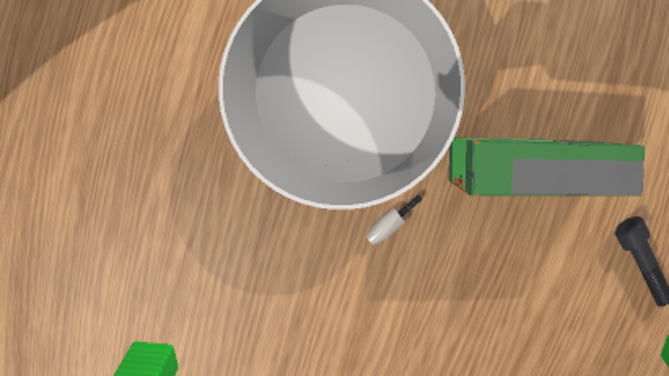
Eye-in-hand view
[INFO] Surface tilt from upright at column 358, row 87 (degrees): 90 degrees
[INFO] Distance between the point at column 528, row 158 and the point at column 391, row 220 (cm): 8.2 cm
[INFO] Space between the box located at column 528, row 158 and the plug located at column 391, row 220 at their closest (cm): 1.7 cm
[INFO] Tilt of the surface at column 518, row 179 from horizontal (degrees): 0 degrees
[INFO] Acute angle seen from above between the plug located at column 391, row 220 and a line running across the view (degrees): 42 degrees
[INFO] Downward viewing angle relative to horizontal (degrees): 82 degrees
